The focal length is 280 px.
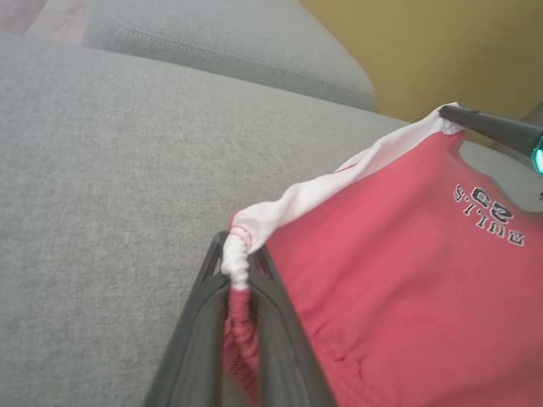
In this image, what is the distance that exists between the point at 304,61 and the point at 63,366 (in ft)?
1.771

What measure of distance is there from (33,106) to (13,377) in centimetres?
15.1

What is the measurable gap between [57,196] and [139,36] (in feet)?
1.174

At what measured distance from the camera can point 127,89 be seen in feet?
0.648

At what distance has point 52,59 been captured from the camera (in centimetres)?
19.2

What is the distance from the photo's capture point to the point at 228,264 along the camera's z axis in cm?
8.1

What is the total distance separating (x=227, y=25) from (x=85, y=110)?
372 mm

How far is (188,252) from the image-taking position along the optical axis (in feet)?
0.412

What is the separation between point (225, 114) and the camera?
222mm

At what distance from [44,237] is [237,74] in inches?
16.08

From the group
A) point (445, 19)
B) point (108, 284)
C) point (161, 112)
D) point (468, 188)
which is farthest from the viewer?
point (445, 19)

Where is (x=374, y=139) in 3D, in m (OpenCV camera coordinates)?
(0.105, -0.066, 0.302)

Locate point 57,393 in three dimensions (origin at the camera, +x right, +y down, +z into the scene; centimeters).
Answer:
(-6.8, 6.1, 7.6)

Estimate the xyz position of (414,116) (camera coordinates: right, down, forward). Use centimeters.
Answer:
(29.3, -17.9, 60.9)

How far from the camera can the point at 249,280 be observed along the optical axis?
0.078 meters

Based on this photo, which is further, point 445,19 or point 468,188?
point 445,19

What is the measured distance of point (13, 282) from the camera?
88 millimetres

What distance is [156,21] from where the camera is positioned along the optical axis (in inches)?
15.28

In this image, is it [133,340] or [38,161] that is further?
[38,161]

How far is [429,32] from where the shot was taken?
22.64 inches

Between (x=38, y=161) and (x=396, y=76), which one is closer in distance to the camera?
(x=38, y=161)

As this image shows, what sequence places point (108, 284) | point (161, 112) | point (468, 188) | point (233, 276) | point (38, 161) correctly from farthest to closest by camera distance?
1. point (468, 188)
2. point (161, 112)
3. point (38, 161)
4. point (108, 284)
5. point (233, 276)

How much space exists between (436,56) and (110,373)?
68.9 centimetres
